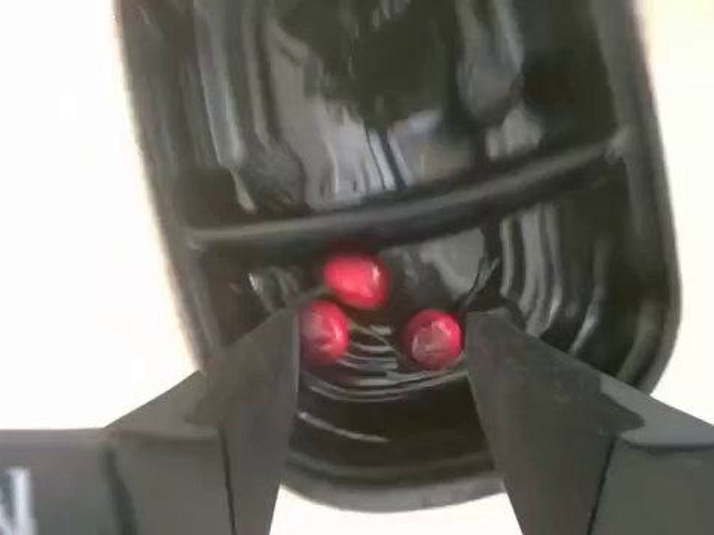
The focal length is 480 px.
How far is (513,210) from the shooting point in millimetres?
177

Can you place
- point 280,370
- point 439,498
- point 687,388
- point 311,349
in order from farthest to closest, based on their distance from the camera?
point 687,388 → point 311,349 → point 439,498 → point 280,370

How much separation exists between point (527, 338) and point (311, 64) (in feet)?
0.450

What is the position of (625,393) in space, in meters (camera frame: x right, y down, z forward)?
(0.039, 0.018, 0.071)

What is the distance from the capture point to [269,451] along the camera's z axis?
0.245ft

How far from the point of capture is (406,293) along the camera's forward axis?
18.4cm

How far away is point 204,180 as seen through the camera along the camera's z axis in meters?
0.161

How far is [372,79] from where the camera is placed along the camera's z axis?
0.610ft

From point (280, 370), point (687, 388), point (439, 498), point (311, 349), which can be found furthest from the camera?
point (687, 388)

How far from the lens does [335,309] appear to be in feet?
0.583

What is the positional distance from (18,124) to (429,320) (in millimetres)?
181

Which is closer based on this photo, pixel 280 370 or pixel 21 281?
pixel 280 370

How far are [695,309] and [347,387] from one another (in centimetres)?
14.5

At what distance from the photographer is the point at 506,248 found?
0.187 metres

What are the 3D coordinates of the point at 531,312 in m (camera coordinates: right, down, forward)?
(0.066, 0.017, 0.186)

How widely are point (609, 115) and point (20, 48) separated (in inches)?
8.87

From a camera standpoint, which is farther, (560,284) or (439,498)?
(560,284)

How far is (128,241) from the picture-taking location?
19.0 centimetres

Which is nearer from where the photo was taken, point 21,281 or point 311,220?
point 311,220

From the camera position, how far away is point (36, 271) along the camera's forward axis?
18.8 cm

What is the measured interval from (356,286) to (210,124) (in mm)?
78

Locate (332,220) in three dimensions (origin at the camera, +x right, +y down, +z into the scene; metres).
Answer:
(-0.008, -0.015, 0.159)

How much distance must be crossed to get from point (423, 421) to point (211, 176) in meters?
0.114
